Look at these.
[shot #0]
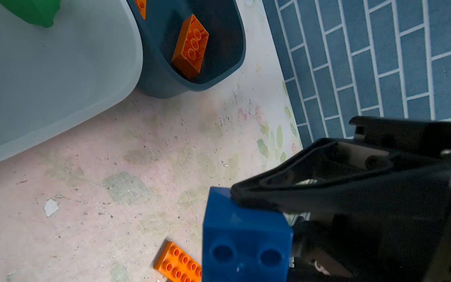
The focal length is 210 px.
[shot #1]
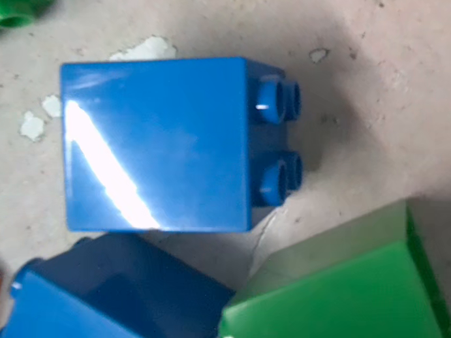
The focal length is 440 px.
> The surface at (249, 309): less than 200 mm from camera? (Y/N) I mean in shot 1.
Y.
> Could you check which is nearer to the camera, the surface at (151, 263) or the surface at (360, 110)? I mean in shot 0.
The surface at (151, 263).
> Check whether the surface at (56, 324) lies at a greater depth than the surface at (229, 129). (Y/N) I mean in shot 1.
Y.
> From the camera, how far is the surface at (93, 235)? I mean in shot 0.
172 mm.
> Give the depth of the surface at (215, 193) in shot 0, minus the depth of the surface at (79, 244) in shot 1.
-24 mm.
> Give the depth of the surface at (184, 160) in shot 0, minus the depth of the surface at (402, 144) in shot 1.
168 mm.
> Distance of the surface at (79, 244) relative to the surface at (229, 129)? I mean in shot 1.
55 mm.
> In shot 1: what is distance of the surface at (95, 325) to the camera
104 mm.
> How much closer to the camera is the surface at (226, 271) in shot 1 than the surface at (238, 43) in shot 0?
168 mm.
